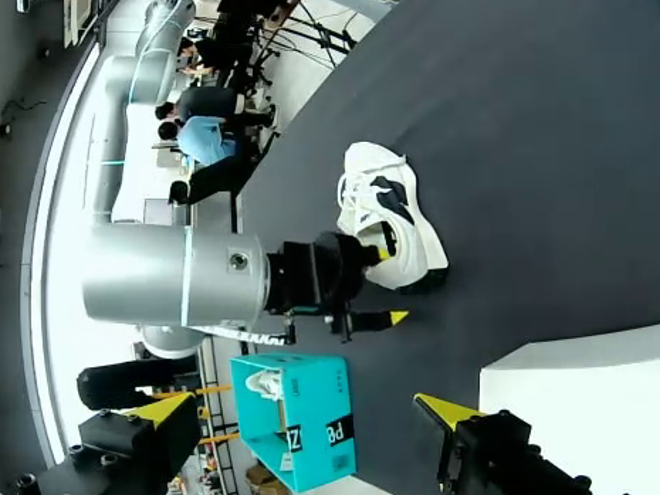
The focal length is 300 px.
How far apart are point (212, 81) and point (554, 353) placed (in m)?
4.052

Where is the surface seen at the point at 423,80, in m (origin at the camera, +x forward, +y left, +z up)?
(0.449, -0.167, 0.297)

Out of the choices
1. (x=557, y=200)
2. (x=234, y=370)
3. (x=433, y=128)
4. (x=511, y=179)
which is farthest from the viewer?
(x=234, y=370)

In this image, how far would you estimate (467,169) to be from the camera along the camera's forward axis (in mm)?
392

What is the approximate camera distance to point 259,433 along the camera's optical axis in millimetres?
812

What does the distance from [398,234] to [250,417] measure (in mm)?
766

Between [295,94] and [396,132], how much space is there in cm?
244.8

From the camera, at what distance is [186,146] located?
96.08 inches

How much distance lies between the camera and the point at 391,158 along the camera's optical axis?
47.5 cm

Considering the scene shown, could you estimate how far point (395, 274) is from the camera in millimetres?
405

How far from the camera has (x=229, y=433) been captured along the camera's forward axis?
2.916m

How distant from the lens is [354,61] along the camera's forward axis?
0.607 metres

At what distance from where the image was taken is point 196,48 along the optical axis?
98.66 inches

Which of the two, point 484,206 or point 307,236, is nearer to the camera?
point 484,206

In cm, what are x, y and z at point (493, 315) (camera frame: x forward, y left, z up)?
(35.1, -22.0, -8.3)

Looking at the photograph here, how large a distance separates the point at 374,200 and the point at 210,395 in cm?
338.9

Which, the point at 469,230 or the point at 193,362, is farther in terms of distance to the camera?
the point at 193,362

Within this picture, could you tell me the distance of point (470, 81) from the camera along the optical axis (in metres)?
0.374

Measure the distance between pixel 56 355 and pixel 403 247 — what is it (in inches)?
144.27

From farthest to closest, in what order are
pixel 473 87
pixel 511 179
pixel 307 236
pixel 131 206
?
pixel 131 206 → pixel 307 236 → pixel 473 87 → pixel 511 179

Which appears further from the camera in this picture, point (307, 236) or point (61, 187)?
point (61, 187)

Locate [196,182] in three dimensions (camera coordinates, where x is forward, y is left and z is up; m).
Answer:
(2.075, 0.990, 0.518)

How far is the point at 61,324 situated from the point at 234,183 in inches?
98.94
